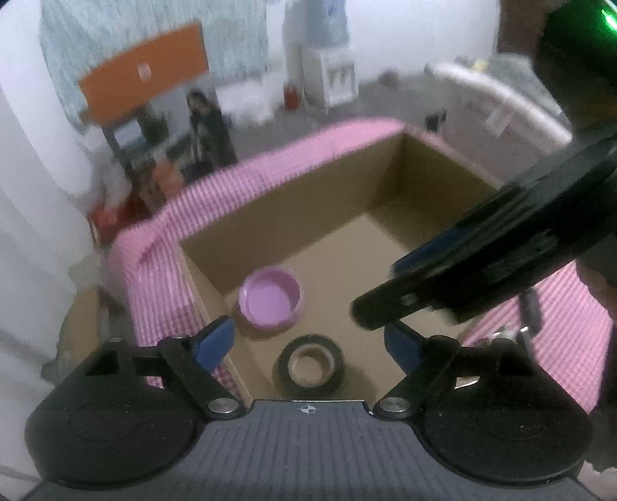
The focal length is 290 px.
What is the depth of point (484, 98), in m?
0.53
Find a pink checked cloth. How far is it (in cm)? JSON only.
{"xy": [153, 247], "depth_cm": 39.0}
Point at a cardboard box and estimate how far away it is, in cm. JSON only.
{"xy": [339, 223], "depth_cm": 37.7}
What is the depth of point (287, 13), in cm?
123.3
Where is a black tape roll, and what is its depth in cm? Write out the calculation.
Pixel: (303, 345)
Endpoints: (277, 366), (344, 366)
Span in pixels = 344 - 277 = 67 px
Actual span ~ 6.4 cm
Depth = focal length * actual span / span in pixels = 290 * 6.4 / 67 = 27.7 cm
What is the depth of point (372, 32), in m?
1.46
